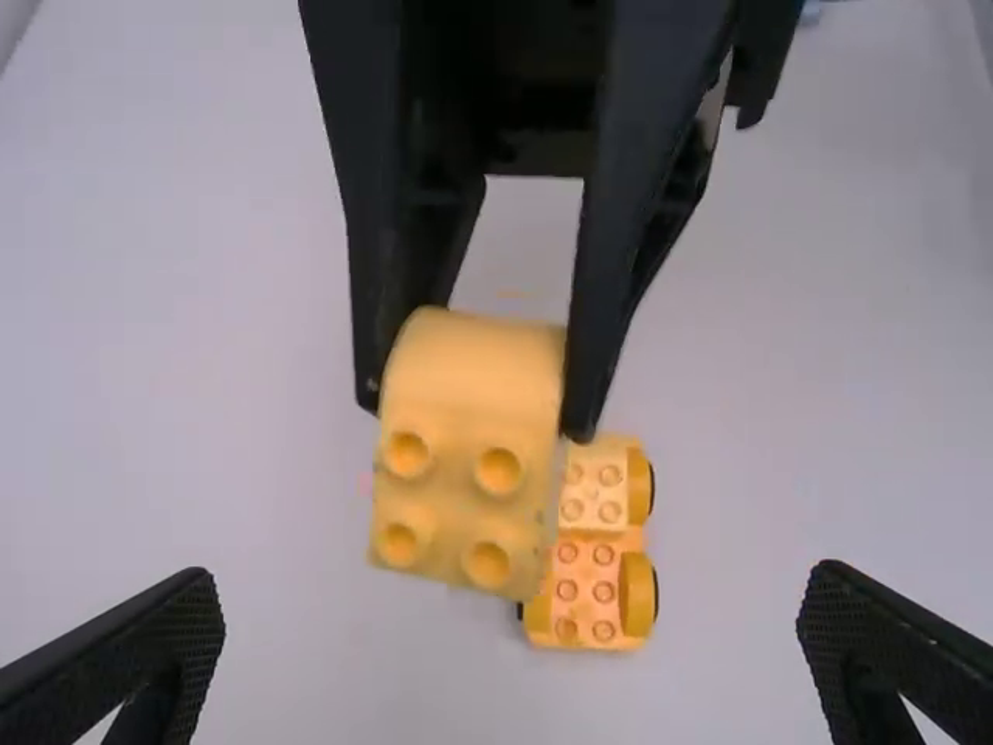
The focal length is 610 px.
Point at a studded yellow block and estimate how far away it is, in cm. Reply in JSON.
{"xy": [467, 464], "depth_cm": 10.2}
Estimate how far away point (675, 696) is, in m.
0.269
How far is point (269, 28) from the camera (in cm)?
42.3
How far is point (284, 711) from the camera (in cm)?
26.5
